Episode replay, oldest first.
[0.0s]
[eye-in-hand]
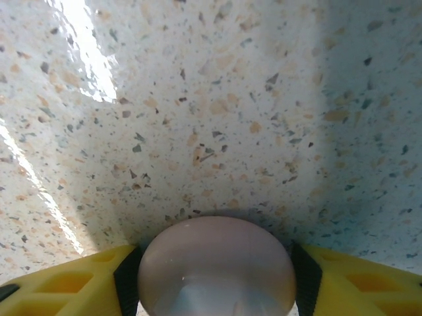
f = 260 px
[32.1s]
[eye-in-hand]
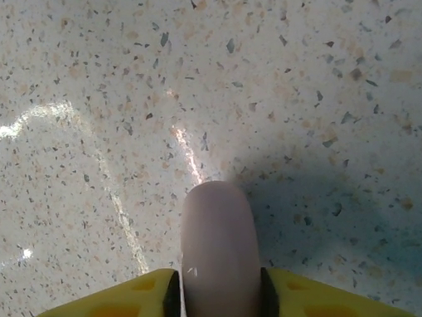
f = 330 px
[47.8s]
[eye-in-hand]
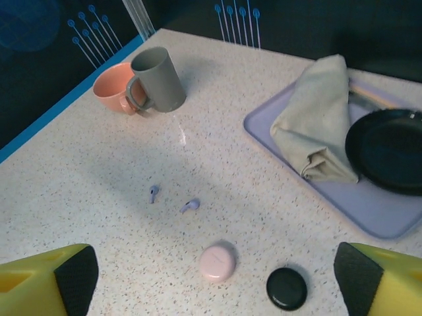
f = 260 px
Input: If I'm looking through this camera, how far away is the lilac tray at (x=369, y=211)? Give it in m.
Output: 0.349 metres, roughly.
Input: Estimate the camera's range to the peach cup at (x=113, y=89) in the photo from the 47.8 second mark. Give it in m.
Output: About 0.612 metres from the camera.
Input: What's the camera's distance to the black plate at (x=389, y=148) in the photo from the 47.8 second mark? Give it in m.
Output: Looks like 0.380 metres.
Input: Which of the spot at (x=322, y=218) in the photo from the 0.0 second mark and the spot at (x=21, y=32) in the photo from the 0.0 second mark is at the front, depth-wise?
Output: That's the spot at (x=21, y=32) in the photo from the 0.0 second mark.
